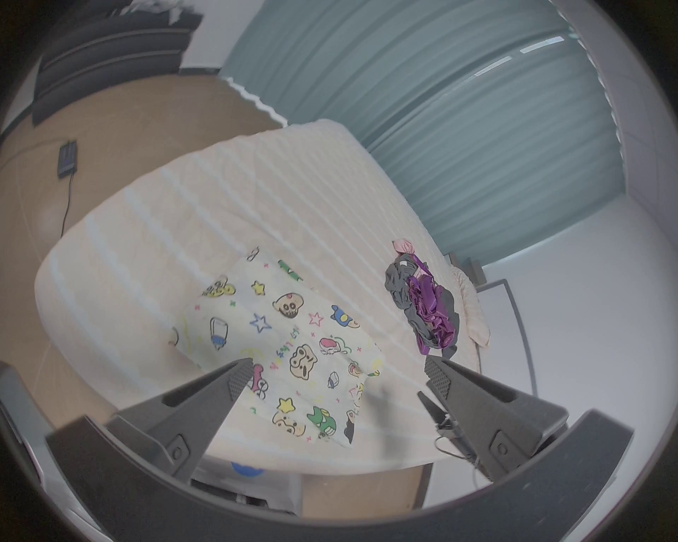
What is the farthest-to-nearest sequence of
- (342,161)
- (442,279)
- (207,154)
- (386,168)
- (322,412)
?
(386,168)
(442,279)
(342,161)
(207,154)
(322,412)

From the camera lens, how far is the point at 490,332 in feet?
4.223

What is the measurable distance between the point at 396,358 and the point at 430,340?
0.195m

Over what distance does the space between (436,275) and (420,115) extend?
117.0 centimetres

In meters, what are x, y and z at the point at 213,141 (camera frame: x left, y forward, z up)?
(0.709, 0.778, 0.738)

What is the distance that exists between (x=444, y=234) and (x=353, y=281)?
5.497 feet

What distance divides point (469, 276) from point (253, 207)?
219.9cm

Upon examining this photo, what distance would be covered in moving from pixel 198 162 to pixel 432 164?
1.583m

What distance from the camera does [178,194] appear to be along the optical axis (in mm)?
222

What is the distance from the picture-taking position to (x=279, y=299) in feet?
0.853

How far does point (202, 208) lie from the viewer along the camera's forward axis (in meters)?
0.249

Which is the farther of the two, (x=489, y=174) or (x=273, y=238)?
(x=489, y=174)

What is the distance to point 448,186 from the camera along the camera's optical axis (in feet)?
4.416

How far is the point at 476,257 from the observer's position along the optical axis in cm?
179.5

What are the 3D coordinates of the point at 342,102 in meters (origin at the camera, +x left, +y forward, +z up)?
(-0.027, 1.109, 1.311)

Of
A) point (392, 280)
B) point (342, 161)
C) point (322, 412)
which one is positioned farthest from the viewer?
point (342, 161)

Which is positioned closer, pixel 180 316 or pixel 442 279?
pixel 180 316

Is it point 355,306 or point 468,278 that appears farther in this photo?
point 468,278

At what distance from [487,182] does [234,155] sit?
1.809 m

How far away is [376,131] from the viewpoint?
1.201 m

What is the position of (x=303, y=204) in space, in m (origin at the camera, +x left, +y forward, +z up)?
(0.086, 0.425, 0.162)

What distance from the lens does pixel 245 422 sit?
175mm

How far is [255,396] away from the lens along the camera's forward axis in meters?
0.197
